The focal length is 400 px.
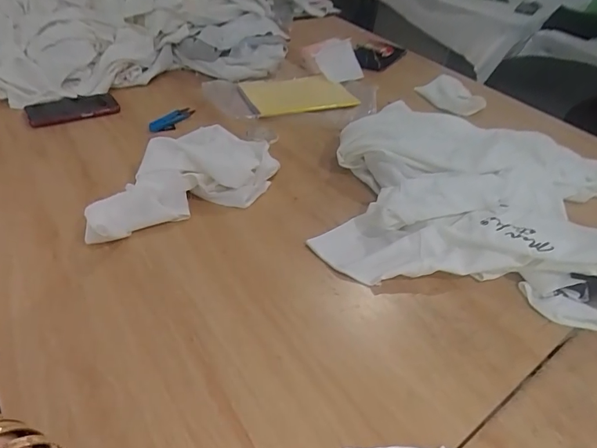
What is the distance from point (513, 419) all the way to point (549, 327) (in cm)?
15.5

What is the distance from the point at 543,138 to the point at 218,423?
791 mm

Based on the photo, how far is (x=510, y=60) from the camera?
5.481 feet

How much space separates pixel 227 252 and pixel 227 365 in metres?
0.174

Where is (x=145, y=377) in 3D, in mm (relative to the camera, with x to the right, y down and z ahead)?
(-159, 160, 417)

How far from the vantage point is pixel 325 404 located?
420 mm

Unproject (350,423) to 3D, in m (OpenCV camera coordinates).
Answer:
(0.053, 0.203, 0.407)

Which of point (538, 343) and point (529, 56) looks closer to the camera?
point (538, 343)

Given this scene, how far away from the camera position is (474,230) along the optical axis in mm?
565

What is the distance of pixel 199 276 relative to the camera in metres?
0.534

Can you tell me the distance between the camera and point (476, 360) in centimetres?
47.3

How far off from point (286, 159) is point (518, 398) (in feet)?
1.675

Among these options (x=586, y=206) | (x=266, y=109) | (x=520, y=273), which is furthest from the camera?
(x=266, y=109)

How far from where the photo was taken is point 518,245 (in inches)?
21.31

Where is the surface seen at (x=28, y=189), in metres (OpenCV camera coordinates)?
(-0.429, -0.055, 0.638)

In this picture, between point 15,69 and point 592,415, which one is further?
point 15,69

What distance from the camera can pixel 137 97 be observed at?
89.8cm

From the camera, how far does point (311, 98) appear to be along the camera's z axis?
3.357 feet

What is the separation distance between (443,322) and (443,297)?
0.042 m

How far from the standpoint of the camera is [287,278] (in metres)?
0.538

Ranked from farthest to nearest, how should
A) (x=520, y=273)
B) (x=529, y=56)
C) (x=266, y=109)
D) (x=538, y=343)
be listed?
(x=529, y=56) > (x=266, y=109) > (x=520, y=273) > (x=538, y=343)

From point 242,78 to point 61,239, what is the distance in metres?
0.638

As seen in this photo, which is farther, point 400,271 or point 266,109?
point 266,109
